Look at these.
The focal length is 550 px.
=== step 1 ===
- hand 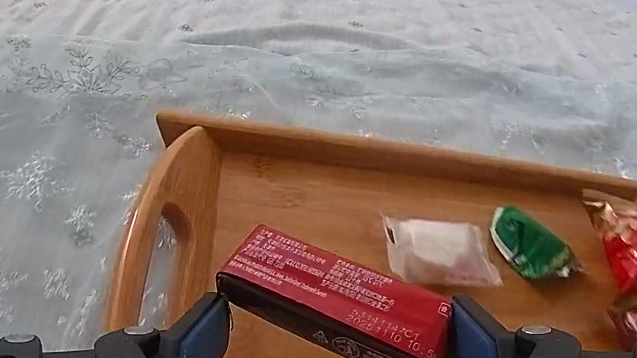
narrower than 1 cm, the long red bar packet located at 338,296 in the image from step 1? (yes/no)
no
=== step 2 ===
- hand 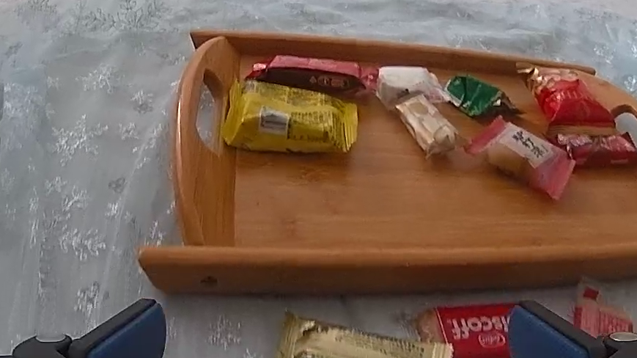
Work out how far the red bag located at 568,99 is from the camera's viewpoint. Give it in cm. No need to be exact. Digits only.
40
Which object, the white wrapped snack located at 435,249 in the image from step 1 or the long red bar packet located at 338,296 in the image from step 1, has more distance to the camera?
white wrapped snack
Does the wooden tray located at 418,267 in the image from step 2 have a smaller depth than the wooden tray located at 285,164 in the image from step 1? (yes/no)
yes
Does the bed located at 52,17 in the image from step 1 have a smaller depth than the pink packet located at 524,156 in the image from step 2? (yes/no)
no
